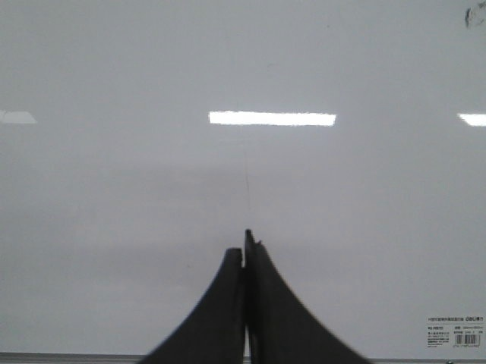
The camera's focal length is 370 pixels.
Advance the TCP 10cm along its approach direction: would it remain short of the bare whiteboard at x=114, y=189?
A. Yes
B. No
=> A. Yes
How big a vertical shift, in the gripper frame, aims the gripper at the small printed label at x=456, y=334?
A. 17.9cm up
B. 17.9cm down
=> B. 17.9cm down
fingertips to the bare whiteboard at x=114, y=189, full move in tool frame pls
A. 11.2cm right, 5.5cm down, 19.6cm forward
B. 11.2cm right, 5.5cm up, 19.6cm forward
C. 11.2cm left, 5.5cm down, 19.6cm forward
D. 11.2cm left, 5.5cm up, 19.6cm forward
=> C. 11.2cm left, 5.5cm down, 19.6cm forward
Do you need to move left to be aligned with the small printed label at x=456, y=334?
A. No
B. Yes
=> A. No
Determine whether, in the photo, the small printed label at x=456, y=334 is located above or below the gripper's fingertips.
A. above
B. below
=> B. below
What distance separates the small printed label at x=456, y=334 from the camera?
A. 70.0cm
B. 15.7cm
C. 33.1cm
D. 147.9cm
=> C. 33.1cm
